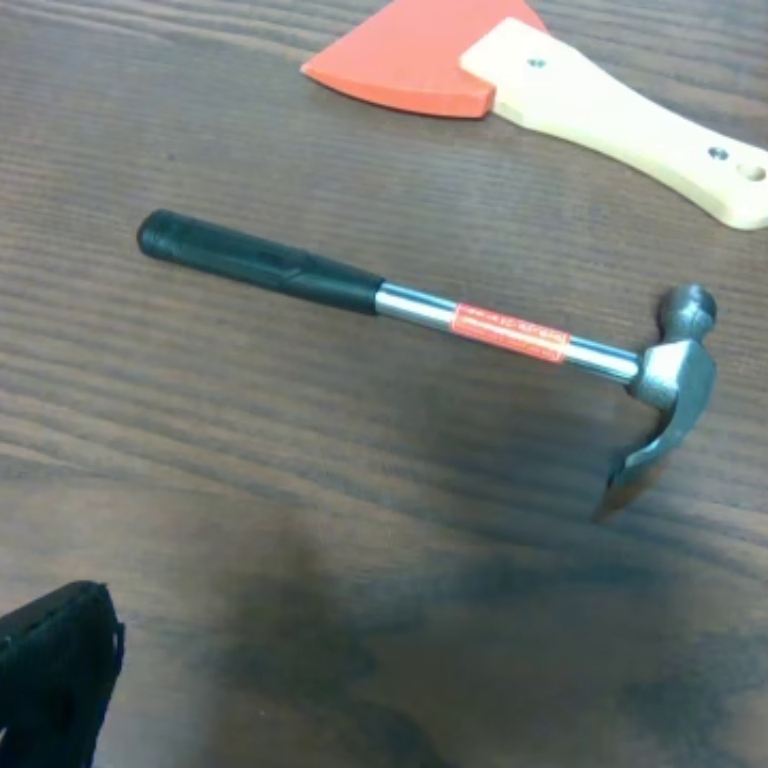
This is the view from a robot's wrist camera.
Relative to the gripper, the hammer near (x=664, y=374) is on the right.
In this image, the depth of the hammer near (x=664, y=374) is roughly 196 millimeters.
